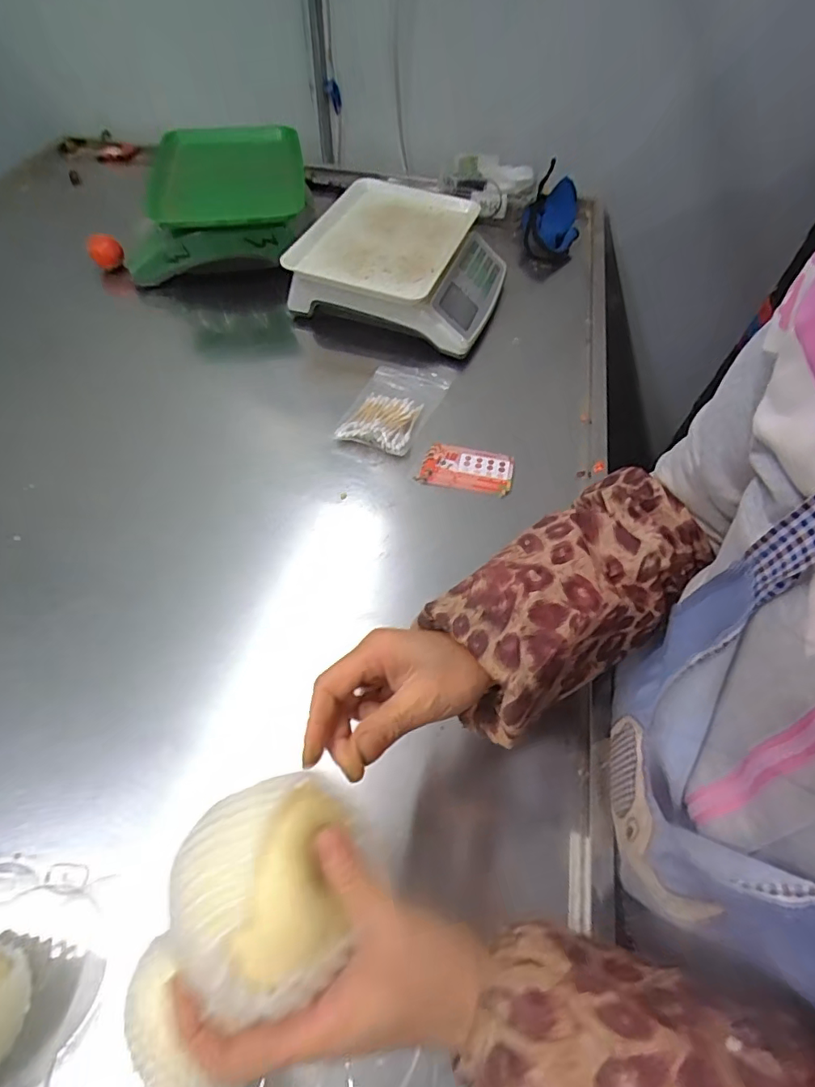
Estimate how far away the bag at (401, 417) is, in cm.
68.7
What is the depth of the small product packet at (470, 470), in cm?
63.0
